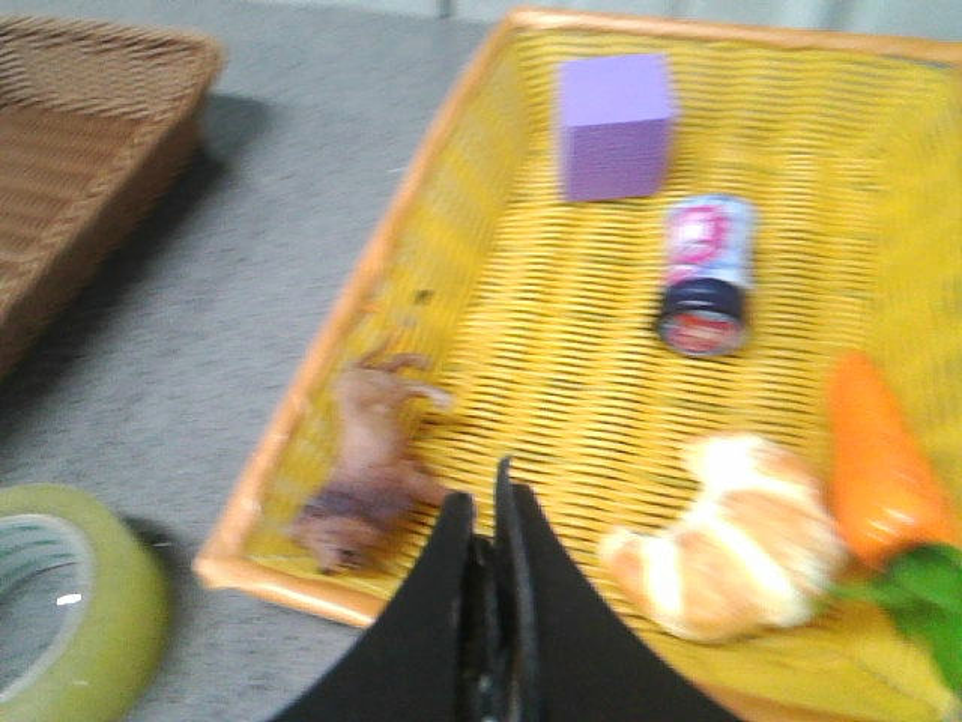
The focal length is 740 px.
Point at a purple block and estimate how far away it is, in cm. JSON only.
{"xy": [617, 109], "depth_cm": 42.2}
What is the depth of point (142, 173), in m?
0.462
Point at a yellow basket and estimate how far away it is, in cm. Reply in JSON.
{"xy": [526, 289], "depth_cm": 43.7}
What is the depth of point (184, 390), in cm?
41.8
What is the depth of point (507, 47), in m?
0.469
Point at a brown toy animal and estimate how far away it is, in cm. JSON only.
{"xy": [376, 485], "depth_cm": 31.2}
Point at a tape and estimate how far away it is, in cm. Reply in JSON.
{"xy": [95, 668], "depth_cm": 28.9}
